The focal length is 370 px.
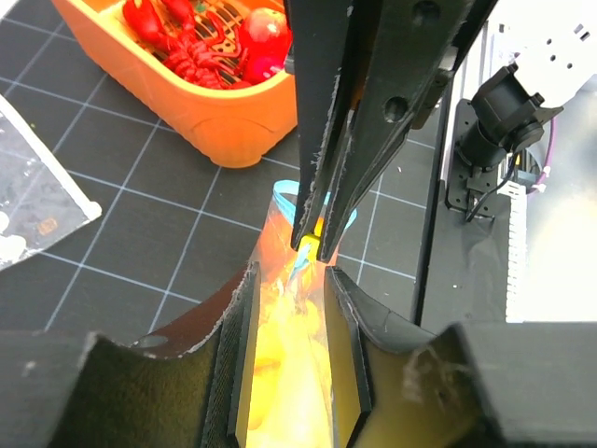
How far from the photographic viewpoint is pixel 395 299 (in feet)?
1.488

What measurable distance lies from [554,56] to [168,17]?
512 mm

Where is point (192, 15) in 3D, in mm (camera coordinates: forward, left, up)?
(535, 157, 310)

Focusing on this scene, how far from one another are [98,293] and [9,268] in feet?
0.352

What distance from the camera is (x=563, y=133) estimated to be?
1.920 feet

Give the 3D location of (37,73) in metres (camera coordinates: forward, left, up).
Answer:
(0.526, 0.380, 0.222)

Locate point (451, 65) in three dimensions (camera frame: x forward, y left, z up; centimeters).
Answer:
(14.2, -5.9, 6.2)

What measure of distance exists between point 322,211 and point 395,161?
39.2 cm

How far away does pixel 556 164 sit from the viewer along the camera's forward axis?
1.831 feet

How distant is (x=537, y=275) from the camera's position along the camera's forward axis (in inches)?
18.96

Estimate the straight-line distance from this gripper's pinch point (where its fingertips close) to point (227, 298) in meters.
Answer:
0.044

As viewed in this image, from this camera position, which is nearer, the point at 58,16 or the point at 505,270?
the point at 505,270

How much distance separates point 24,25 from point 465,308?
0.758 m

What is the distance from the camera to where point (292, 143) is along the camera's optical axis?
0.525 meters

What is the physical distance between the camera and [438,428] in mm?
40

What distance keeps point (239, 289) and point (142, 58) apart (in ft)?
1.047

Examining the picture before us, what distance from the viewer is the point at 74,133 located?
1.625 ft

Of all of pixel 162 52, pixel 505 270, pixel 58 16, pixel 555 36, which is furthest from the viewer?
pixel 58 16

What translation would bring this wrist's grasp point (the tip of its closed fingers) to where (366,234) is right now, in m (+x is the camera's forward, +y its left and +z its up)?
(0.333, -0.091, 0.007)

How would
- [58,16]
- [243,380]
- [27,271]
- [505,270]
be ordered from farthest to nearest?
[58,16] → [505,270] → [27,271] → [243,380]

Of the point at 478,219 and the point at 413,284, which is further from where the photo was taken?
the point at 478,219

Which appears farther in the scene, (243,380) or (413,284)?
(413,284)

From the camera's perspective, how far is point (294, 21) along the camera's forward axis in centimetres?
11.6

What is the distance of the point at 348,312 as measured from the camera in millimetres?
93

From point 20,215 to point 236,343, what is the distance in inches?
18.83

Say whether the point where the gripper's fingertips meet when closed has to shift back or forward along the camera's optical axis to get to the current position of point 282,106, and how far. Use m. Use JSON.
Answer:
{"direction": "forward", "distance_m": 0.257}

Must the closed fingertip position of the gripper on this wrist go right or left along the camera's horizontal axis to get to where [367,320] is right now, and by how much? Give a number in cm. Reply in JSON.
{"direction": "right", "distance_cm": 1.9}
